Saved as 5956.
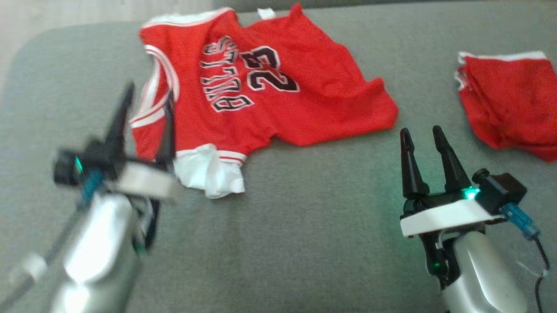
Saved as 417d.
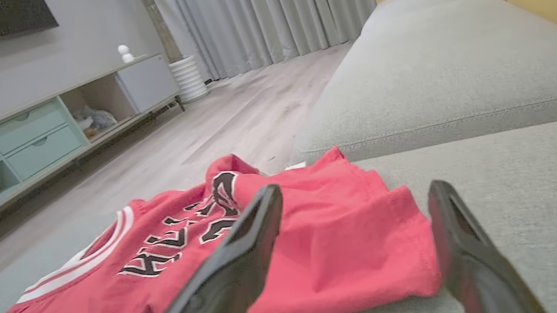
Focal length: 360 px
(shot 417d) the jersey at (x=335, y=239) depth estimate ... 22 cm
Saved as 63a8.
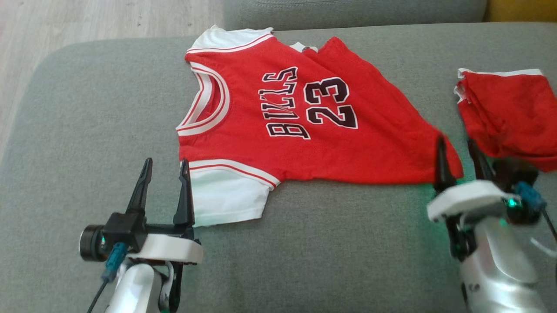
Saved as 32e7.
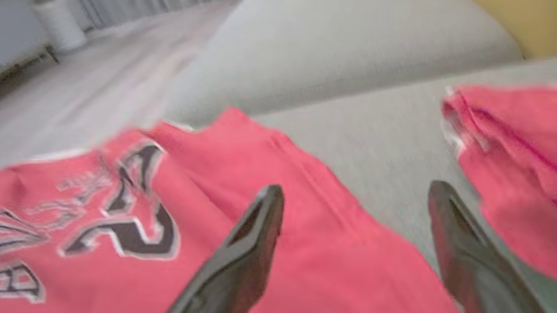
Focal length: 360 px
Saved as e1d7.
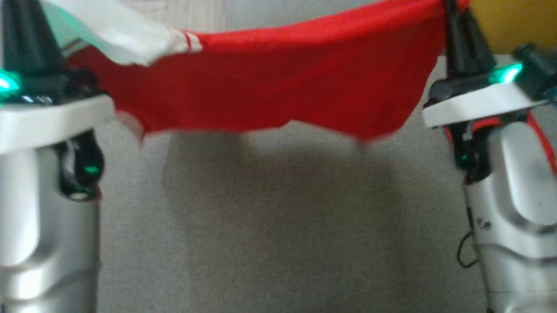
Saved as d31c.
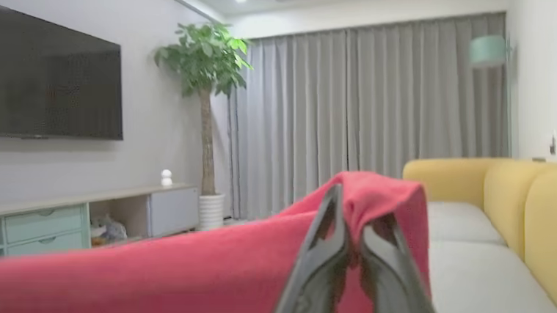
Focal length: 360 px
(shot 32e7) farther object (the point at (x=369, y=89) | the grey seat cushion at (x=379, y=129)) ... the point at (x=369, y=89)
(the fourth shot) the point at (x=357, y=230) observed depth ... 18 cm
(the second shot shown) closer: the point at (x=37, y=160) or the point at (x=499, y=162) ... the point at (x=499, y=162)
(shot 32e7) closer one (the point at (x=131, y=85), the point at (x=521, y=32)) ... the point at (x=521, y=32)
